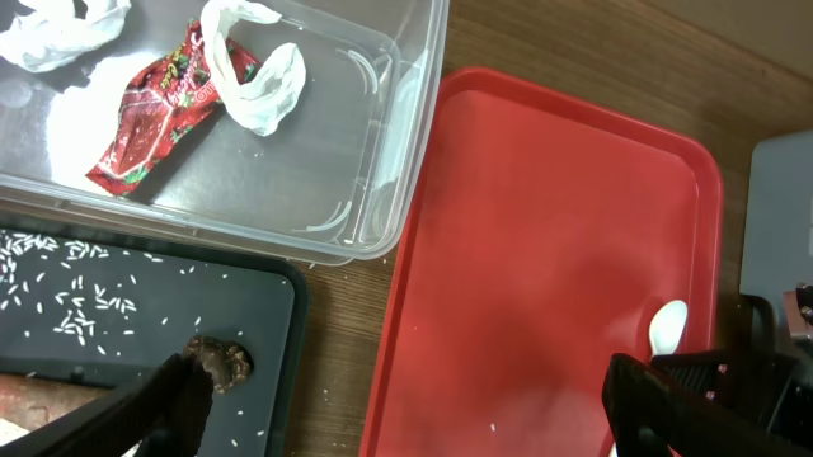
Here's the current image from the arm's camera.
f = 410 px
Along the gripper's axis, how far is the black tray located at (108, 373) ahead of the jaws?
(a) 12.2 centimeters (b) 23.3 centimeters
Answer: a
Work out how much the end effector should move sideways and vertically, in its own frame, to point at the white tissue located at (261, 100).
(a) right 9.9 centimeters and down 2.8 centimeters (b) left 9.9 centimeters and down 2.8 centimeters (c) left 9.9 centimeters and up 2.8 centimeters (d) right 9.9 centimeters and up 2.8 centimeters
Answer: c
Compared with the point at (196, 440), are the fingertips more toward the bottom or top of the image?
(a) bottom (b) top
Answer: b
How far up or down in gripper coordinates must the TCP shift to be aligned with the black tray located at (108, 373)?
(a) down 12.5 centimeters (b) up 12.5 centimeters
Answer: a
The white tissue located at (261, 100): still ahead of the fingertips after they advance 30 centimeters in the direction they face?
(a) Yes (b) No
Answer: b
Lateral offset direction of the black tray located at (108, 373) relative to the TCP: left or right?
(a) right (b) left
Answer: b
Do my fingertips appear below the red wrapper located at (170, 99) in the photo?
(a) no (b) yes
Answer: b
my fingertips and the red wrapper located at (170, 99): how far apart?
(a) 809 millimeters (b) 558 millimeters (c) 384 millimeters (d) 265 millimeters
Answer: d
